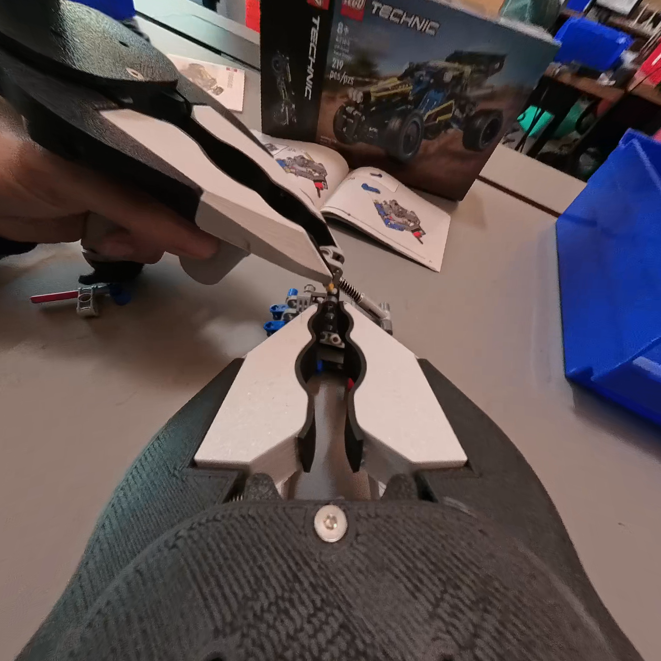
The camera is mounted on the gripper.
Operator: How far off is the spring shock absorber seen at (352, 290) from whoever took this picture?
Robot: about 152mm
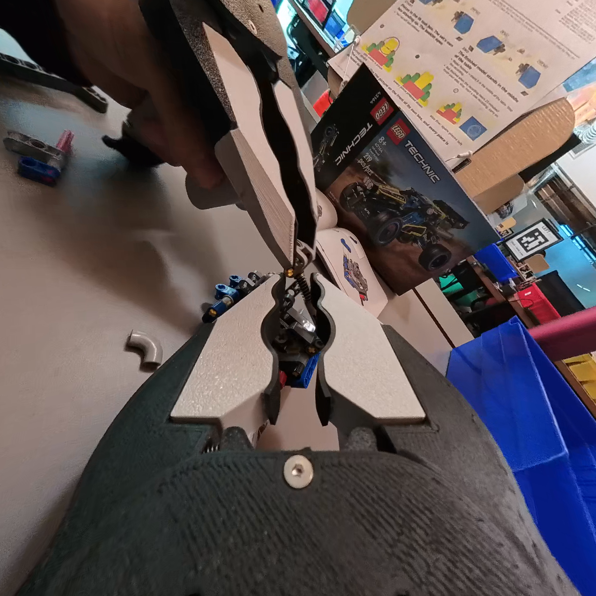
Operator: How far off is the spring strut seen at (303, 283) from whoever took this picture?
Robot: about 143mm
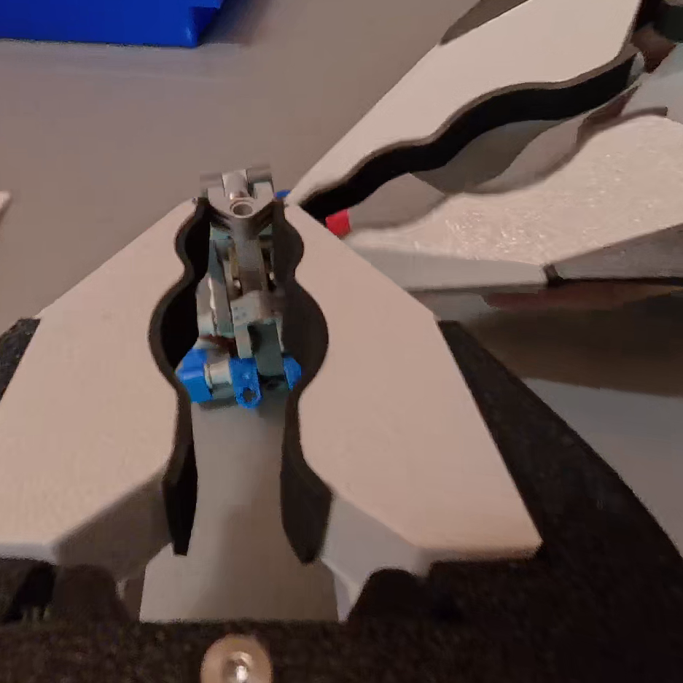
Operator: How far off is the small brick assembly seen at (242, 298) from whoever took this picture?
Robot: about 158mm
